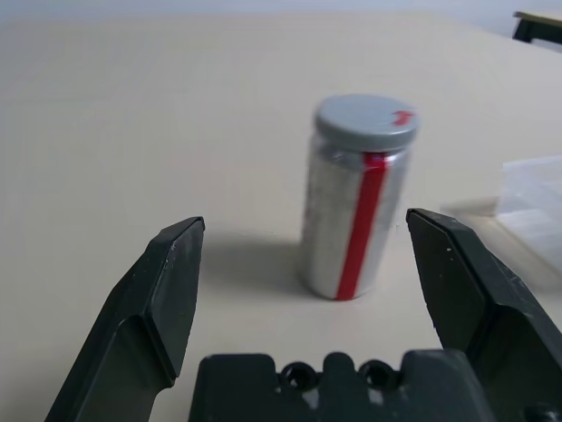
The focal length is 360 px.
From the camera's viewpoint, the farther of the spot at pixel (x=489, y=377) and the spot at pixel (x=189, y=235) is the spot at pixel (x=189, y=235).
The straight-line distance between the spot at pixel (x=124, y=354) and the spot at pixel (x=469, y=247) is 0.086 m.
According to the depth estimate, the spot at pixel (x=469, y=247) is 0.092 m from the camera.
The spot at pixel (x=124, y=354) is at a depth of 0.076 m.
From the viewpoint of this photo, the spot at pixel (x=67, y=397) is 0.062 m away.
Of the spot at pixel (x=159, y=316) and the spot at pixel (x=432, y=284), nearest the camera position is the spot at pixel (x=159, y=316).
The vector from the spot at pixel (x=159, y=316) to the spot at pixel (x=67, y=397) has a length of 0.024 m.
